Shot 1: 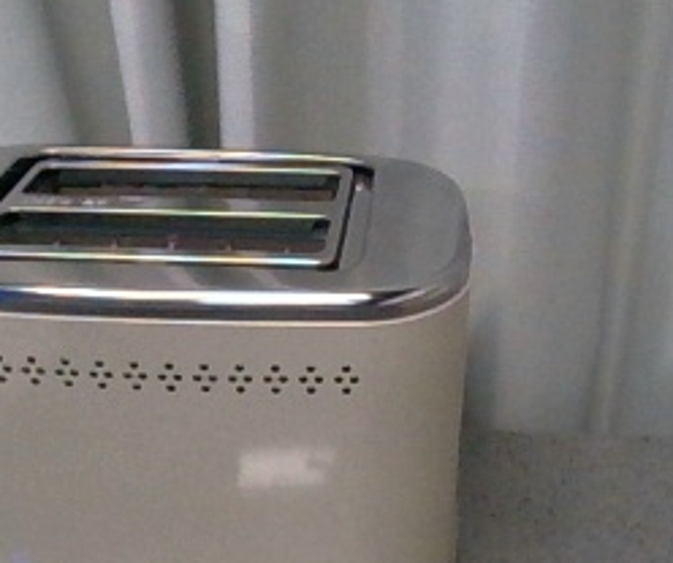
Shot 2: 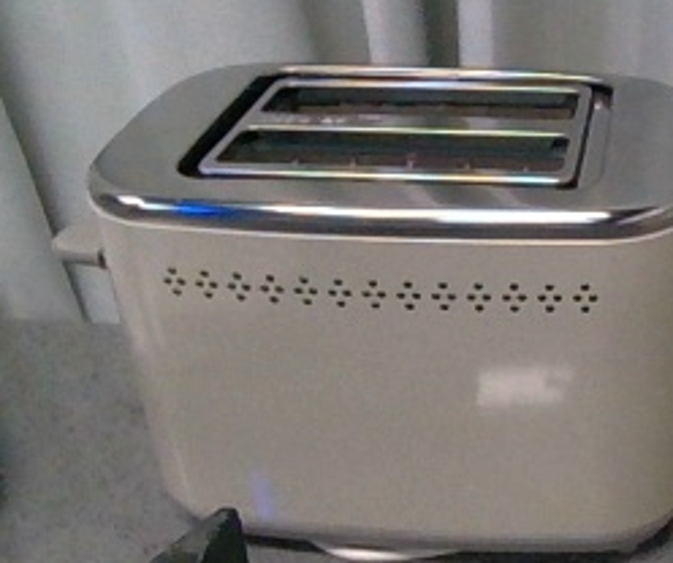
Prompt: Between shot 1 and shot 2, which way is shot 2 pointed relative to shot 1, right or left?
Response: Left

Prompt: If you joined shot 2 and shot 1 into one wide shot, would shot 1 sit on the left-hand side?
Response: No

